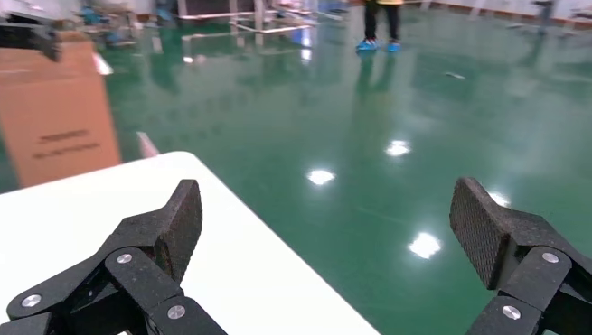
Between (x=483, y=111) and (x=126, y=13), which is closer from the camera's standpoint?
(x=483, y=111)

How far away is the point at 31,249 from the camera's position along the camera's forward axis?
767mm

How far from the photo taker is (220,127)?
258.4 centimetres

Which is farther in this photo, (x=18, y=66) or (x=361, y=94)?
(x=361, y=94)

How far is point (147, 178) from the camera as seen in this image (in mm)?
967

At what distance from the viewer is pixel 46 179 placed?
5.128ft

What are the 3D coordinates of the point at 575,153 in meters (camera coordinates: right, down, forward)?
(1.639, -0.085, 2.262)

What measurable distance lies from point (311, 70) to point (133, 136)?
1.657 meters

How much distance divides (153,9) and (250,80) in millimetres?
3075

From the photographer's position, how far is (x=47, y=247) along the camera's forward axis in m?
0.769

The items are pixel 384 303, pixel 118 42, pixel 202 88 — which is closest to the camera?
pixel 384 303

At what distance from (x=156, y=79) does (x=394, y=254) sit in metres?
2.818

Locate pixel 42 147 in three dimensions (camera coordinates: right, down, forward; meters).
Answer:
(-0.961, -0.075, 1.506)

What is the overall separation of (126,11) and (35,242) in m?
4.640

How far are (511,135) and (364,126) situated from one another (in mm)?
918

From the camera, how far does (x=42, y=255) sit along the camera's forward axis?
2.462 feet

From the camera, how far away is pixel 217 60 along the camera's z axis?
3.898 meters

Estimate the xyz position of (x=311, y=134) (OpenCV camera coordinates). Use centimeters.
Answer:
(9.6, -20.5, 242.9)

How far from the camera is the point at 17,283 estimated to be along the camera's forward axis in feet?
2.274

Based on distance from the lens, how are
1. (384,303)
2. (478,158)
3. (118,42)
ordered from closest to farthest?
1. (384,303)
2. (478,158)
3. (118,42)

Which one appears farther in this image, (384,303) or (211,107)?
(211,107)

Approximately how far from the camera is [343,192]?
6.156ft

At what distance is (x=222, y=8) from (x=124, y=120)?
340.9 cm
